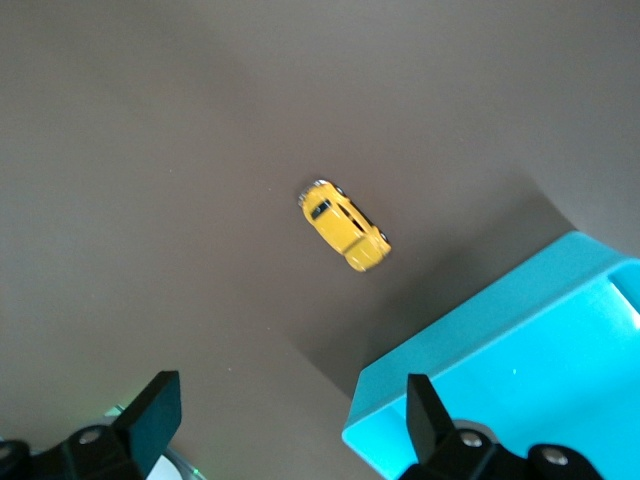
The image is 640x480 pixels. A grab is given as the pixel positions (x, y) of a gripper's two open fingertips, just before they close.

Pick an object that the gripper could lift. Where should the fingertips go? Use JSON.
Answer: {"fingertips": [[324, 245], [367, 206]]}

